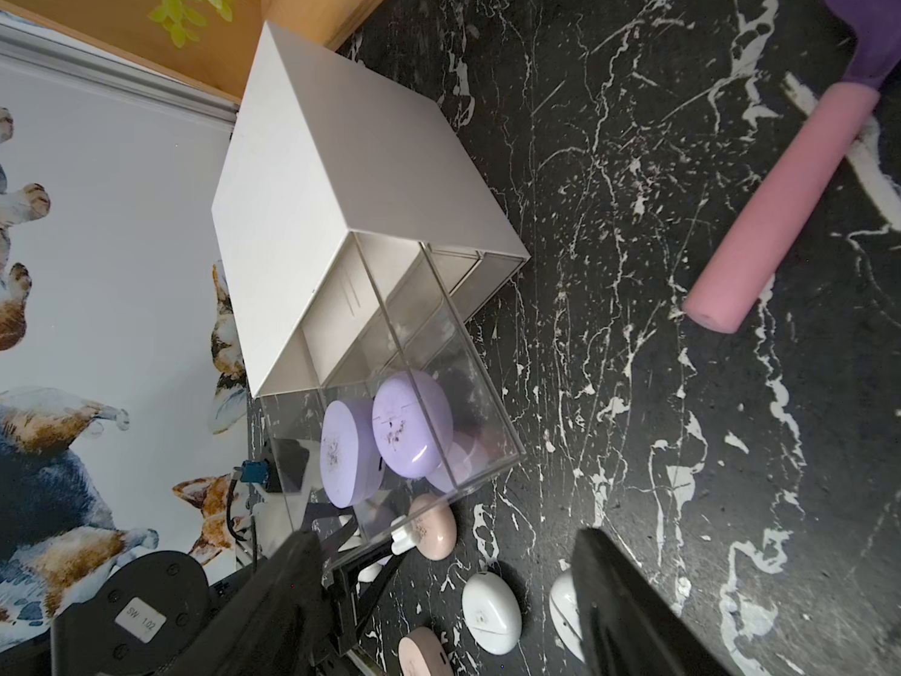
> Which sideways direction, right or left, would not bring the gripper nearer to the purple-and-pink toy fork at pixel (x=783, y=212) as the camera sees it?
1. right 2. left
2
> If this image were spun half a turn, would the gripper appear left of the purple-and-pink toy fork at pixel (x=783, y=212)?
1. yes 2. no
2
